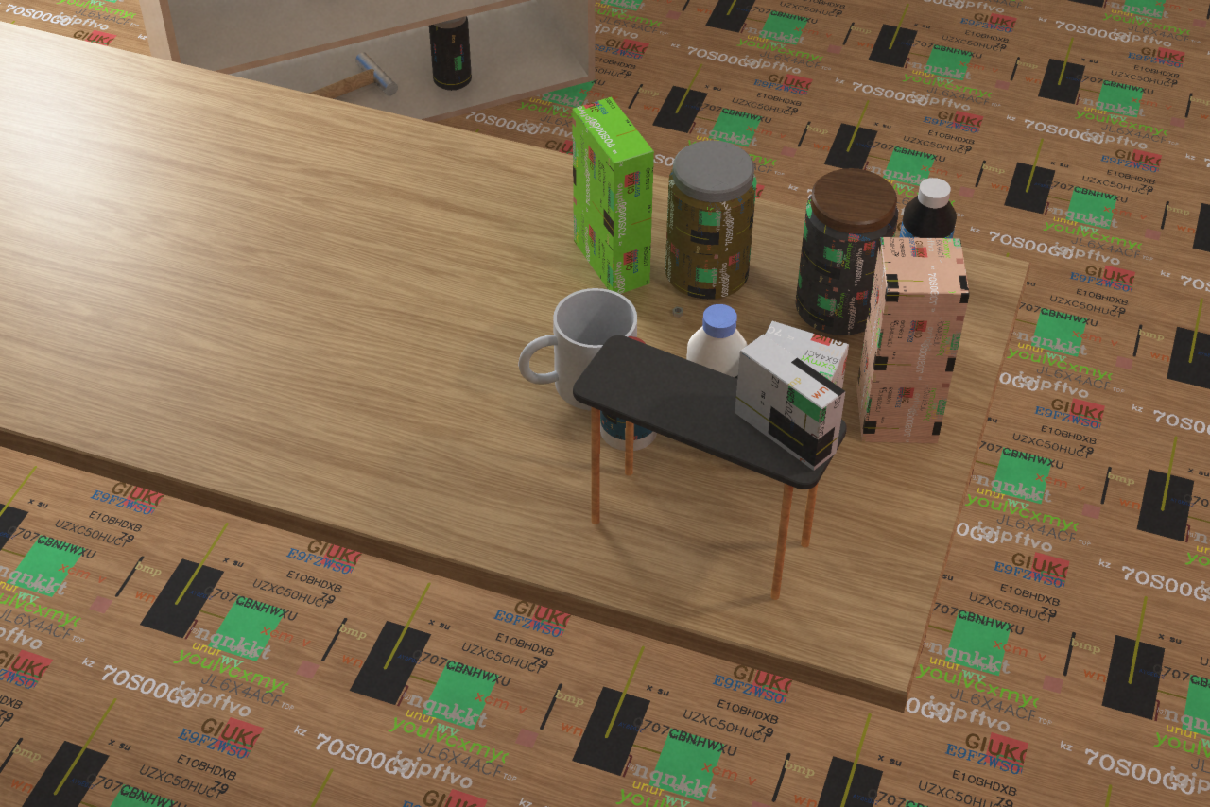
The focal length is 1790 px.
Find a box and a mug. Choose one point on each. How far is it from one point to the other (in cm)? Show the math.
Box: at (911, 338), depth: about 156.6 cm
Mug: at (582, 326), depth: about 171.4 cm
Offset across the image: about 29.0 cm
Depth offset = 171.4 - 156.6 = 14.8 cm
Total distance = sqrt(offset across the image^2 + depth offset^2) = sqrt(29.0^2 + 14.8^2) = 32.6 cm
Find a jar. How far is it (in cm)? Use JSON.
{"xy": [843, 248], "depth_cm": 167.2}
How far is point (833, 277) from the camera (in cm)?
170.2
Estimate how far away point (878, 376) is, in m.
1.60
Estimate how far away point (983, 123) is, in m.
3.22
